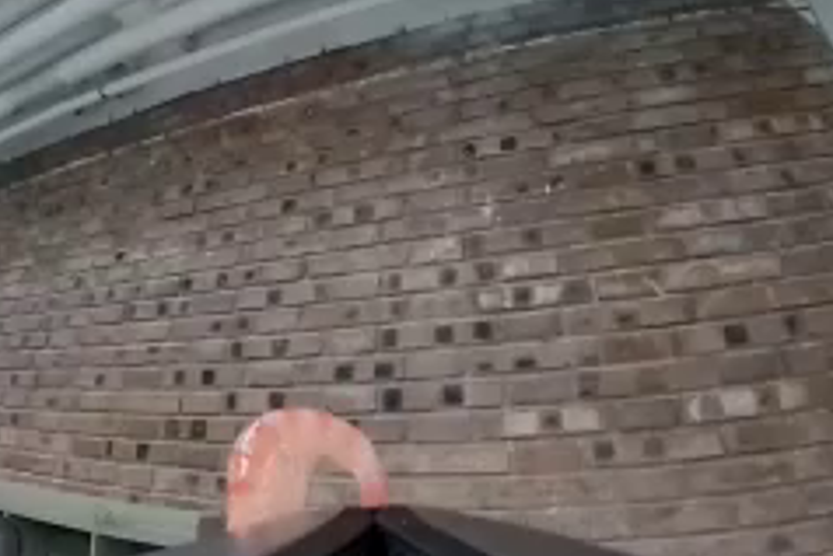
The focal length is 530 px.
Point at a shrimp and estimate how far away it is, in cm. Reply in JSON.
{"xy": [271, 459], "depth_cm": 12.2}
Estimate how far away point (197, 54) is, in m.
1.383
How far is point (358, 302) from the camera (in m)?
1.076
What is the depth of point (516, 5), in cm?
127.2
